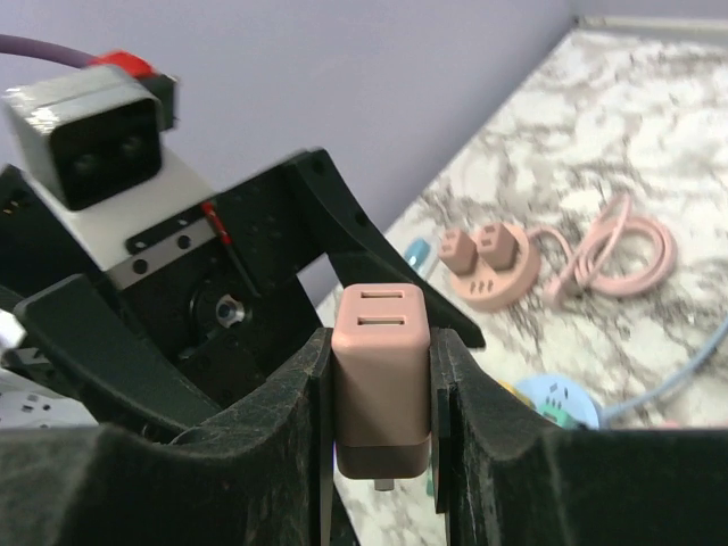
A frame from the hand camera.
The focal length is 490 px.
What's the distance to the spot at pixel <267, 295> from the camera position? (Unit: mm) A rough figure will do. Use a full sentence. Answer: The distance from the camera to the spot at pixel <267, 295> is 240mm.
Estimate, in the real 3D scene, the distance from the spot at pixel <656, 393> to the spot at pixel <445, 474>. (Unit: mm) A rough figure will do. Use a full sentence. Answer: A string stretched from the spot at pixel <656, 393> to the spot at pixel <445, 474> would measure 385mm.
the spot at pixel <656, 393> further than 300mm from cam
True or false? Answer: true
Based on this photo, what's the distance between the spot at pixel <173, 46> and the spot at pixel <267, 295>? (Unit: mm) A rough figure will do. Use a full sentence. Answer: Going straight from the spot at pixel <173, 46> to the spot at pixel <267, 295> covers 523mm.
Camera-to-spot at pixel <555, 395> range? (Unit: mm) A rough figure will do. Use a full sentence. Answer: The z-distance from the camera to the spot at pixel <555, 395> is 438mm.
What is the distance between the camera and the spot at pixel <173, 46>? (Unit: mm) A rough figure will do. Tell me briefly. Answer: The depth of the spot at pixel <173, 46> is 631mm.
